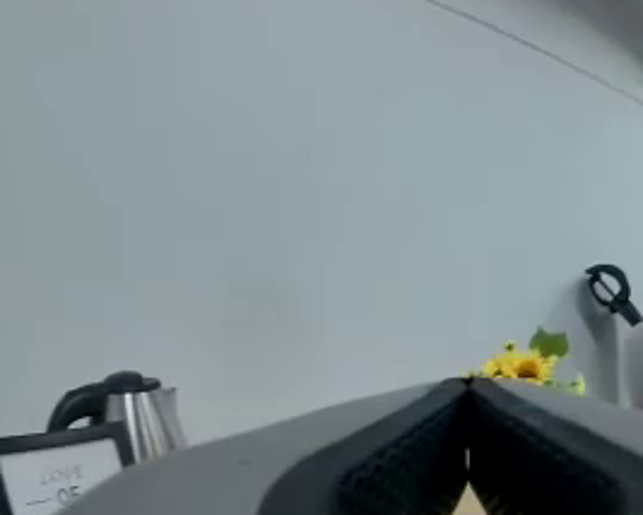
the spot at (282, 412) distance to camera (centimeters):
81.4
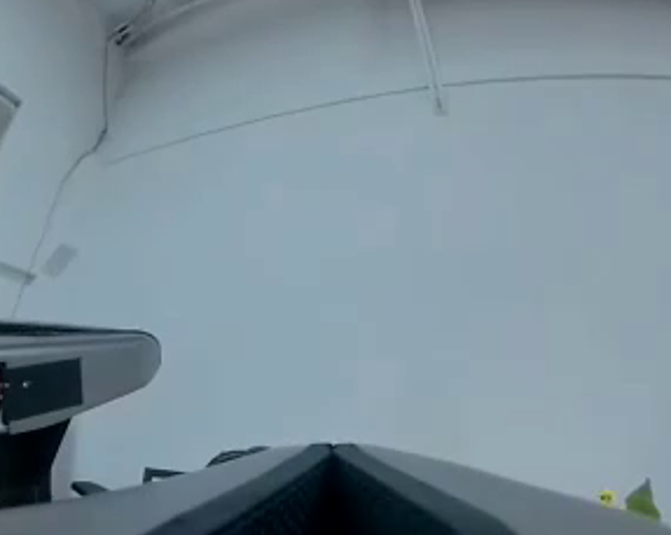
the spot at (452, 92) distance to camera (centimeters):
118.8
